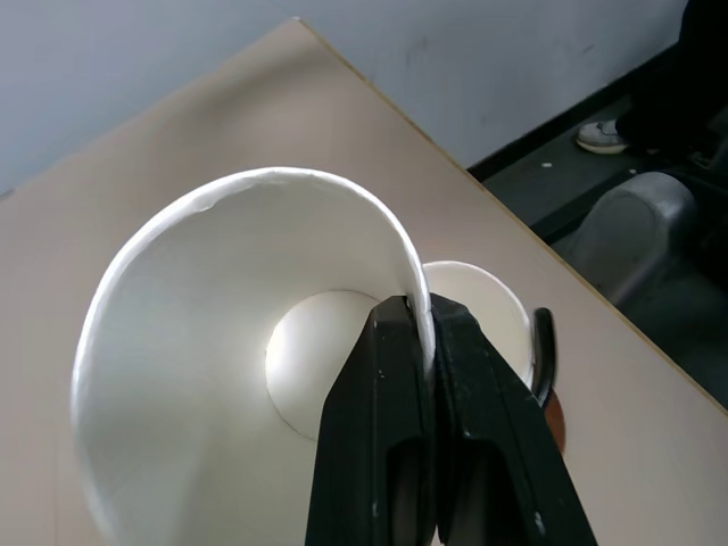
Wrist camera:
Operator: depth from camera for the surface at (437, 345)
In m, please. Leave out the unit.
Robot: 0.072
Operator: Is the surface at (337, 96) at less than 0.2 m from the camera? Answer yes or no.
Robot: no
